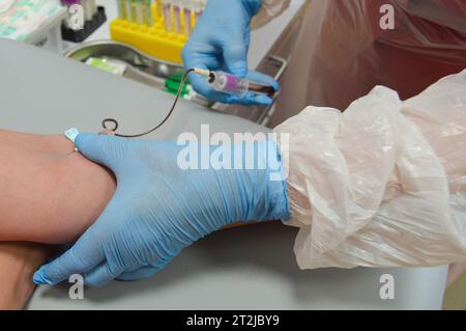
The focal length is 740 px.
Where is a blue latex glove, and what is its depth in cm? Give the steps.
Location: (163, 207)
Edge pixels: (34, 275), (279, 163)
Apparent size = √((279 - 34)² + (275 - 163)²) = 269 px
True size ≈ 22.0 cm
Depth = focal length · true size / apparent size = 740 · 22.0 / 269 = 60.5 cm
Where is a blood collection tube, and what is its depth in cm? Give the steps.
Location: (228, 83)
Edge pixels: (208, 78), (246, 89)
Apparent size = √((246 - 208)² + (89 - 78)²) = 40 px
True size ≈ 4.0 cm
Depth = focal length · true size / apparent size = 740 · 4.0 / 40 = 74.0 cm
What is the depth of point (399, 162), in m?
0.573
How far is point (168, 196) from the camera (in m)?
0.599
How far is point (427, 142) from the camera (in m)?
0.578
